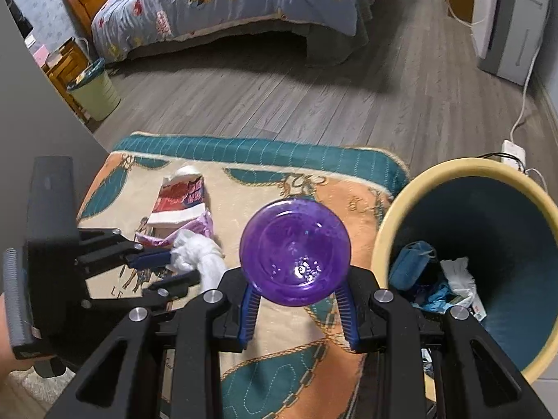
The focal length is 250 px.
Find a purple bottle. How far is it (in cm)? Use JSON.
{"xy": [294, 251], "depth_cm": 7.7}
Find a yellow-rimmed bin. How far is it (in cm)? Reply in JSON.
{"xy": [388, 232], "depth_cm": 21.4}
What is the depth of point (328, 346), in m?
0.19
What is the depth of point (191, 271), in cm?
19.0
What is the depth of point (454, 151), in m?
0.56
